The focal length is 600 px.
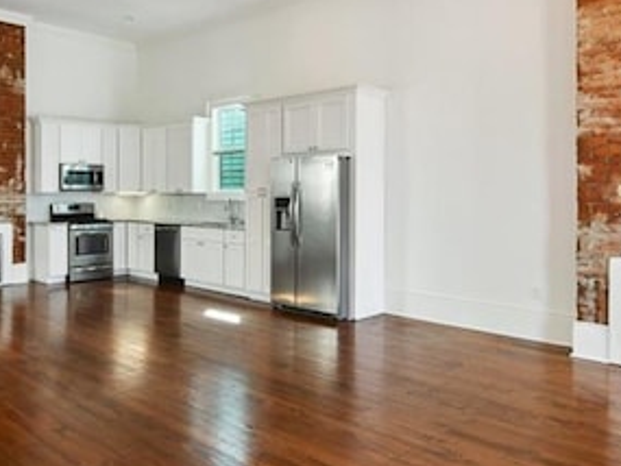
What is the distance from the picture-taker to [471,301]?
6.10 m

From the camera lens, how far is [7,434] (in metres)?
2.96

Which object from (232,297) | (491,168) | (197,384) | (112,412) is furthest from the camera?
(232,297)

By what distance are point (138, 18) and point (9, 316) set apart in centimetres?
440

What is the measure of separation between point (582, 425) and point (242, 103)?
5393 mm

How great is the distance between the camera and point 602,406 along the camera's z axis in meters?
4.10

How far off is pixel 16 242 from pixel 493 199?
19.2ft

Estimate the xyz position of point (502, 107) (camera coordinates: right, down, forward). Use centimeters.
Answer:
(168, -116, 587)

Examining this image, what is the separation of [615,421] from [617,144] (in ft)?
7.20

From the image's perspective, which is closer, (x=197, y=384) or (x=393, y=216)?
(x=197, y=384)

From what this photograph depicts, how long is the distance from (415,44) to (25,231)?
5.44 meters

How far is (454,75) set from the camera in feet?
20.1

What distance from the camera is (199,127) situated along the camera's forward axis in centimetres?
819

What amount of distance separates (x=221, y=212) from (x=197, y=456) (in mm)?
5766

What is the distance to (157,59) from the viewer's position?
29.5 ft

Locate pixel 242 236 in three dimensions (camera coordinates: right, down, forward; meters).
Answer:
(-0.86, 0.03, 7.26)

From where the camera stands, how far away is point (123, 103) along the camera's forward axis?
30.2 feet

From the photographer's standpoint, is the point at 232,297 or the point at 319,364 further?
the point at 232,297

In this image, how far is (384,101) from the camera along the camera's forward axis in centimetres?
656

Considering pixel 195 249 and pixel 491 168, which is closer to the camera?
pixel 491 168

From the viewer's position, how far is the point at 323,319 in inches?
247

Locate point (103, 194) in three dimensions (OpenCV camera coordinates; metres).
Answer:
(-3.28, -0.60, 9.00)

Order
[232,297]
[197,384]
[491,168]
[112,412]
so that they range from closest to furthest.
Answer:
[112,412], [197,384], [491,168], [232,297]
